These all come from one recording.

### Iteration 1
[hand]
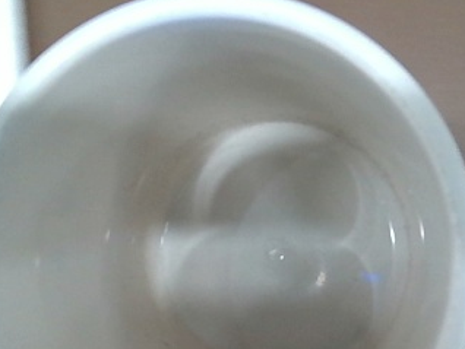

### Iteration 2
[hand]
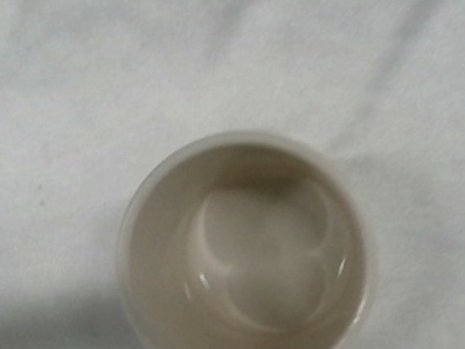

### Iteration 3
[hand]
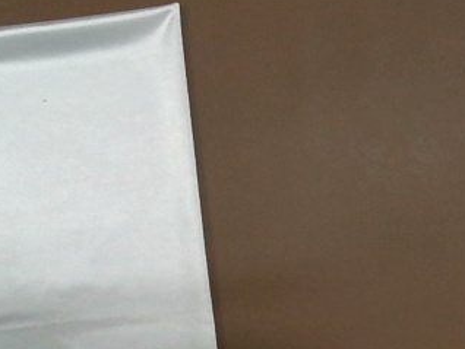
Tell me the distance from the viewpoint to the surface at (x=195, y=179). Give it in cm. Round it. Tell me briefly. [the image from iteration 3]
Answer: About 64 centimetres from the camera.
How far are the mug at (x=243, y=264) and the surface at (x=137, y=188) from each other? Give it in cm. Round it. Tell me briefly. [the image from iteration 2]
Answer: About 6 centimetres, straight-line.
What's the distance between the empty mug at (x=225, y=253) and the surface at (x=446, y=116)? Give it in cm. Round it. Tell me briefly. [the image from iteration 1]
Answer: Approximately 11 centimetres.
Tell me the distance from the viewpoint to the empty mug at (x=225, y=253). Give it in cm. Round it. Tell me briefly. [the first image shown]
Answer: It's roughly 18 centimetres from the lens.
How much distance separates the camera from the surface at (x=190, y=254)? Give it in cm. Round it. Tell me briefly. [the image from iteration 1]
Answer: Roughly 18 centimetres from the viewpoint.
